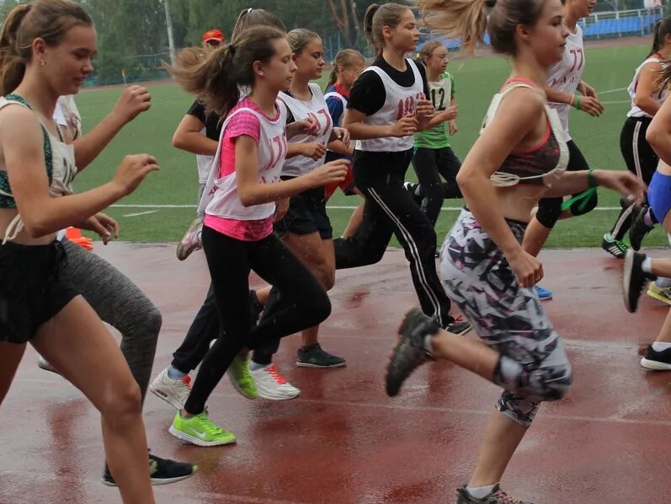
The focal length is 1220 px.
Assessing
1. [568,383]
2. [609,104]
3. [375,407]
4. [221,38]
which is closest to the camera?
[568,383]

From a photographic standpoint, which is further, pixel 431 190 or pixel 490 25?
pixel 431 190

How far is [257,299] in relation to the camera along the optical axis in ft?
23.8

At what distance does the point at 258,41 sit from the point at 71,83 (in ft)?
5.78

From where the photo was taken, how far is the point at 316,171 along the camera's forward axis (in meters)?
5.19

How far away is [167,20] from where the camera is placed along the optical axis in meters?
70.5

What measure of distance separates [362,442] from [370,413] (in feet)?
1.67

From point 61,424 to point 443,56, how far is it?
438cm

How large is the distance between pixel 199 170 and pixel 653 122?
342 cm

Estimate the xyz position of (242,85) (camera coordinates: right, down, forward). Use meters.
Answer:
(-0.45, -0.80, 5.88)

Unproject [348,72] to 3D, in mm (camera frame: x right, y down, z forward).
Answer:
(99, -1318, 8957)

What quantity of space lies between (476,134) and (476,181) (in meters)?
17.8

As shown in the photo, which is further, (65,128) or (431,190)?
(431,190)

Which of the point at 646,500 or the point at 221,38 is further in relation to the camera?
the point at 221,38

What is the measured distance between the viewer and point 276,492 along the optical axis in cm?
515

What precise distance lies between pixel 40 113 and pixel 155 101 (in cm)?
4678

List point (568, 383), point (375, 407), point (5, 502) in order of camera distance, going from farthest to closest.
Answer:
point (375, 407), point (5, 502), point (568, 383)

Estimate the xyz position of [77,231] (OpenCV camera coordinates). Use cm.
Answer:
(-179, -14, 858)

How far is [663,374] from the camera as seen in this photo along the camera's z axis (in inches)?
254

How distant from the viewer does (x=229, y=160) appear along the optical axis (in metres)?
5.78

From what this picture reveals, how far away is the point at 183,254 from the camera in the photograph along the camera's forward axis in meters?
7.05

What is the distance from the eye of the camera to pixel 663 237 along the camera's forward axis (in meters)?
10.7

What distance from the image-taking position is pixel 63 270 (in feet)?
14.1
